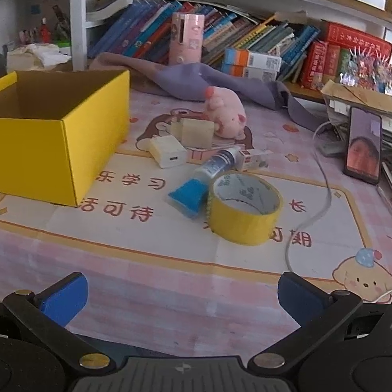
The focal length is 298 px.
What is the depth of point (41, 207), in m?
0.349
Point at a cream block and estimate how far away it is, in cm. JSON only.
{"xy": [196, 133], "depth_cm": 47.0}
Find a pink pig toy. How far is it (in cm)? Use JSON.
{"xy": [226, 110], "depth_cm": 49.0}
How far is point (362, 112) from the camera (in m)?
0.494
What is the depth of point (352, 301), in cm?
7.7
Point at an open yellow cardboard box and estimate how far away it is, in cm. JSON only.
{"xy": [32, 147], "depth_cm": 30.2}
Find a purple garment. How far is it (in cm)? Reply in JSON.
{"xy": [191, 78], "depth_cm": 63.1}
